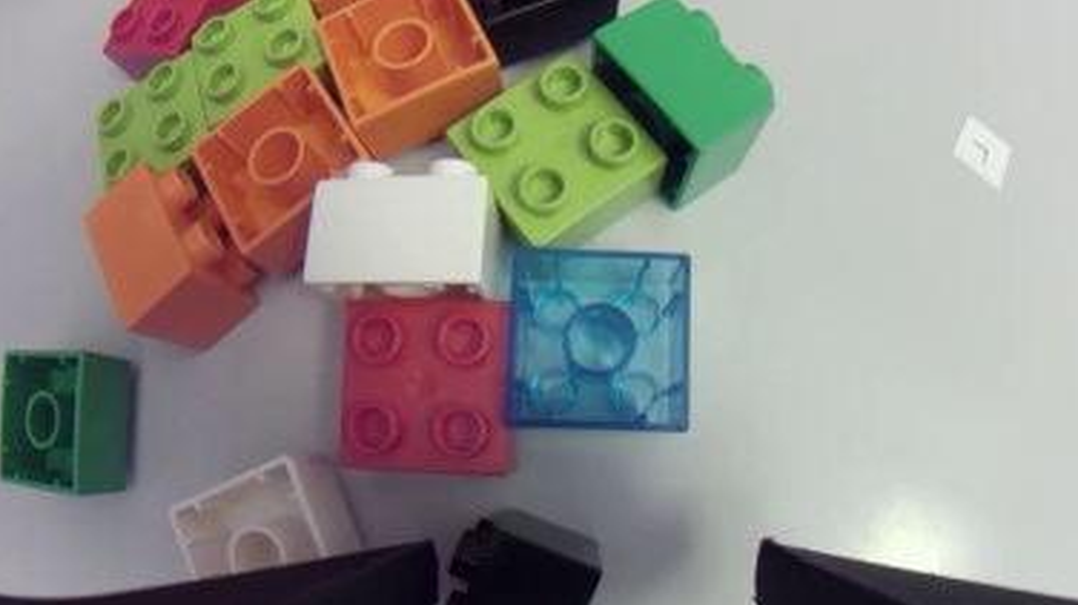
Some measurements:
the translucent blue brick at 594,302 width across = 0.031 meters
the translucent blue brick at 594,302 range from camera = 0.115 meters
